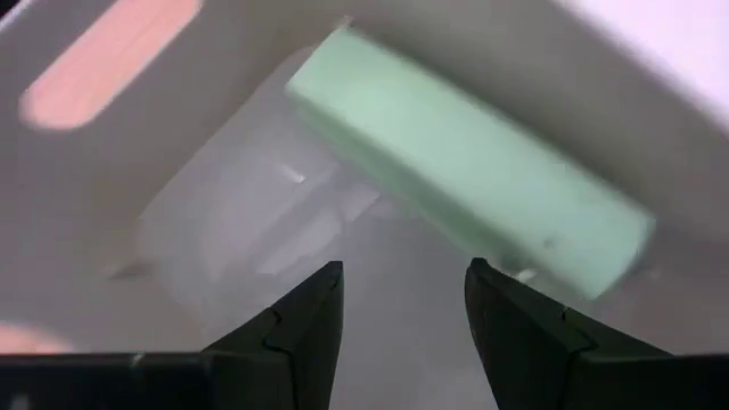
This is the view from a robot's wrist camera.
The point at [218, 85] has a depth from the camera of 13.2 centimetres.
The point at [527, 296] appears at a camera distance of 8.0 centimetres.
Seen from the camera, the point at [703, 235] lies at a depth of 9.7 centimetres.
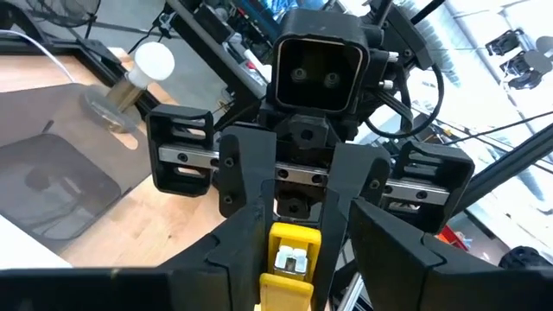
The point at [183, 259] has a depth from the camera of 6.1 centimetres.
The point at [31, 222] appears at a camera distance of 25.9 centimetres.
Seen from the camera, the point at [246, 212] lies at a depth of 9.1 centimetres.
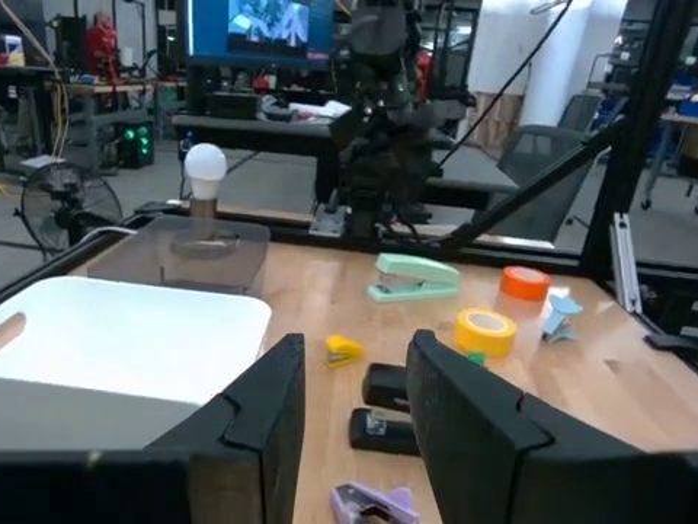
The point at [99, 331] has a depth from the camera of 38.9 centimetres.
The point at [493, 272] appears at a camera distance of 72.0 centimetres.
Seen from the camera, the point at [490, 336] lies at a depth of 48.7 centimetres.
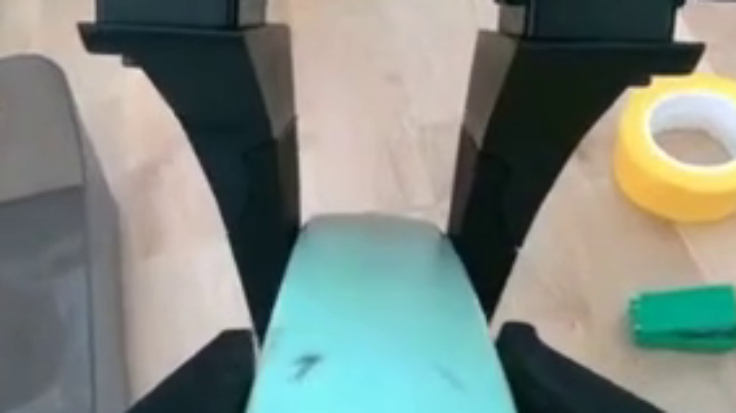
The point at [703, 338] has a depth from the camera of 32.1 centimetres.
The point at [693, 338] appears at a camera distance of 32.2 centimetres.
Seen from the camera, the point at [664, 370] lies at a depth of 32.8 centimetres.
